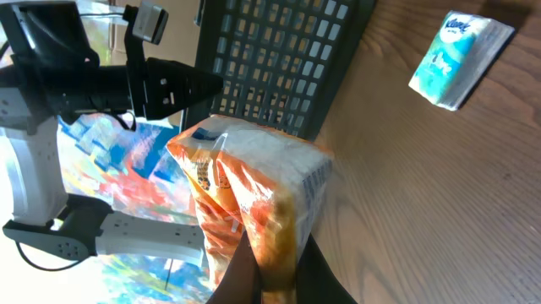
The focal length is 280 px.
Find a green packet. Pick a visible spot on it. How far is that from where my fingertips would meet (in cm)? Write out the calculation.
Where the fingertips would meet: pixel (267, 251), depth: about 9.5 cm
Green packet: pixel (472, 36), depth: about 21.4 cm
Forward = object depth - fingertip depth = 21.4 - 9.5 = 11.9 cm
Right of the fingertips: about 16.1 cm
Down from the fingertips: about -12.5 cm
Straight-line distance = sqrt(forward^2 + right^2 + down^2) = sqrt(11.9^2 + 16.1^2 + (-12.5)^2) = 23.6 cm
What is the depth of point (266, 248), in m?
0.070
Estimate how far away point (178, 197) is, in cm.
121.2
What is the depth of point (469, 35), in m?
0.215
